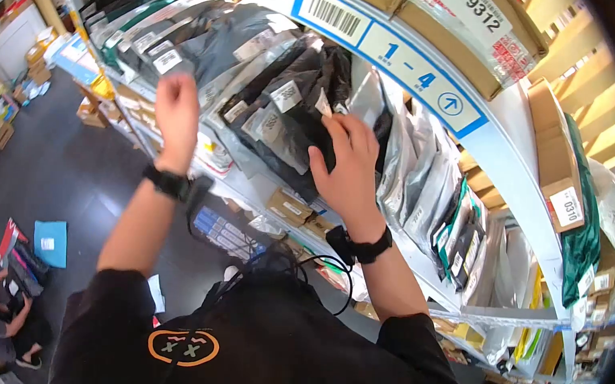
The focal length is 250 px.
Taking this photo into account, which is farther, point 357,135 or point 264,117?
point 264,117

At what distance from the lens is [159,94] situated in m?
0.29

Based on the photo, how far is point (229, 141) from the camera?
1.563 ft

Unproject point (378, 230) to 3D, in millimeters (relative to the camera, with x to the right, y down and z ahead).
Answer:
(103, 54, 343)

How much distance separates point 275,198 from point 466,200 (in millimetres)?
588

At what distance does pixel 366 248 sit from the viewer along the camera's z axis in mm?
358

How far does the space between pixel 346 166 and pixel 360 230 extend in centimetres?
9.3

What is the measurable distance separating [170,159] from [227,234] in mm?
1107

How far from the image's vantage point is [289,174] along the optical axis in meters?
0.51

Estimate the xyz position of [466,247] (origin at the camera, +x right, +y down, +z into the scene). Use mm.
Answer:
(449, 141, 567)

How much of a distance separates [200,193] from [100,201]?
4.608ft

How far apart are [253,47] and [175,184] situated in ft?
1.26

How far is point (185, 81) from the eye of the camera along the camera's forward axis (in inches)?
11.95

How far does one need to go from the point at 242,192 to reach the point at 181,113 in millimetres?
574

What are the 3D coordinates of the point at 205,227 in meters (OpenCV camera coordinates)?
(-0.577, 0.199, 1.313)

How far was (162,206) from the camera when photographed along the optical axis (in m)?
0.30

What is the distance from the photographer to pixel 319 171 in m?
0.35

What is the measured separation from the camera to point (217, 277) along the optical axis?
1.24 m

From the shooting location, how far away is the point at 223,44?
1.565 ft
